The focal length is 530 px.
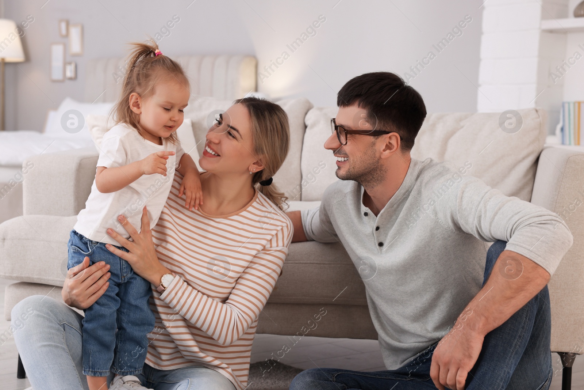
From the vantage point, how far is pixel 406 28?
322 cm

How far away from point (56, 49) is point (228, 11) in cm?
241

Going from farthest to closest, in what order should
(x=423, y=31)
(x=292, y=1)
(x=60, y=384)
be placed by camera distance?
1. (x=292, y=1)
2. (x=423, y=31)
3. (x=60, y=384)

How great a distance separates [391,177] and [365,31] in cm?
238

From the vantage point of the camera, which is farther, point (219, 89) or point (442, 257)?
point (219, 89)

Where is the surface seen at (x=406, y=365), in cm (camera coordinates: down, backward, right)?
(40, -126, 27)

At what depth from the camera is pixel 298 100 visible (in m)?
2.32

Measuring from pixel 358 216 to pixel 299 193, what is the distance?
2.89ft

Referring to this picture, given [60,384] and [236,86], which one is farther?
[236,86]

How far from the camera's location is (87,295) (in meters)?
1.15

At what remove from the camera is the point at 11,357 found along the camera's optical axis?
6.04ft

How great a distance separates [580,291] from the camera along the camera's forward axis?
146cm

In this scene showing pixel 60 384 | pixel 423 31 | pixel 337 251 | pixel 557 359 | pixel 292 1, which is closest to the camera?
pixel 60 384

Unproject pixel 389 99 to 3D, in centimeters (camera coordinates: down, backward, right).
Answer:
(-23, -128, 23)

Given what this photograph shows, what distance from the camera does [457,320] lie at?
107cm

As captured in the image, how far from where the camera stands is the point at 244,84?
4113mm

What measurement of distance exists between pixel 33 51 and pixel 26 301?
5.55 metres

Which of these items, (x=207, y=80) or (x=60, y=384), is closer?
(x=60, y=384)

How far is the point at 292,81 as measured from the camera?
153 inches

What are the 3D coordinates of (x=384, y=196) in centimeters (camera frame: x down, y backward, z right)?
(0, -129, 23)

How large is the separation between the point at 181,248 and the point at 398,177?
546 mm

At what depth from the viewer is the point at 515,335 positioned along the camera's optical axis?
1.04m

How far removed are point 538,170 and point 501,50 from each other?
4.25 feet
